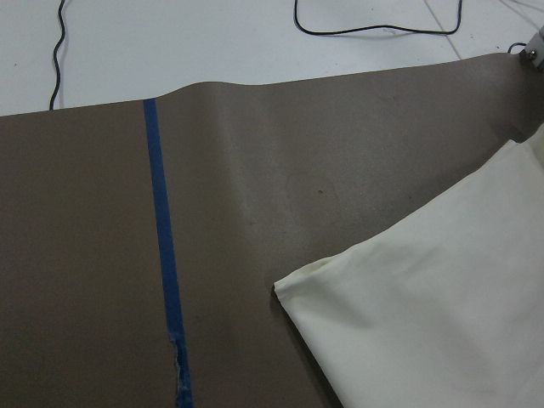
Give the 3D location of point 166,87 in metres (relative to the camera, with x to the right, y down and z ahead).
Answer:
(-0.131, -0.147, 0.488)

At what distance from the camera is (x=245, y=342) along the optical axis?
0.255 meters

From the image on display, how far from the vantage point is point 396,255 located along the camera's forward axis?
0.289 metres

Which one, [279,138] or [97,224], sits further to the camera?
[279,138]

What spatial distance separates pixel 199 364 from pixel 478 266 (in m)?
0.209

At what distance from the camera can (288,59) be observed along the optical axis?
20.67 inches

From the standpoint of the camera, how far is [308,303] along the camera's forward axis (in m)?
0.268

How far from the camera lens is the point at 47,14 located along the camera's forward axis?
1.751ft

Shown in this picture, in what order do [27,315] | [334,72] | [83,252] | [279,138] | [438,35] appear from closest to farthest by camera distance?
[27,315]
[83,252]
[279,138]
[334,72]
[438,35]

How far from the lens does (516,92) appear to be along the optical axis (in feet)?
1.236

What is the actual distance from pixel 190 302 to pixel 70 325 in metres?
0.076

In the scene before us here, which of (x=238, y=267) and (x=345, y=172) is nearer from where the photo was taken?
(x=238, y=267)

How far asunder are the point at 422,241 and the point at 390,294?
0.050 meters

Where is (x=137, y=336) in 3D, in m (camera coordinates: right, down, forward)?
(-0.086, 0.083, 0.252)

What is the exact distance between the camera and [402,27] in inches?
22.46

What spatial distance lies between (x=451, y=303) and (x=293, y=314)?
0.111m

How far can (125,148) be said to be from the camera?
31.6 cm

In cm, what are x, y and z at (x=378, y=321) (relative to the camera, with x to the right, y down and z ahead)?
(7.2, 7.8, 26.6)

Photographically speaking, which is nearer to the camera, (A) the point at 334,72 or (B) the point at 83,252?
(B) the point at 83,252

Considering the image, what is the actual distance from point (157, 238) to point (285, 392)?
5.29 inches

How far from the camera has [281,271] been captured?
0.278 m

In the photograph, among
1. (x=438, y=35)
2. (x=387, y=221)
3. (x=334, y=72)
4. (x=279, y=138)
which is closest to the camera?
(x=387, y=221)

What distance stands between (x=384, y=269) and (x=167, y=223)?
0.161 m
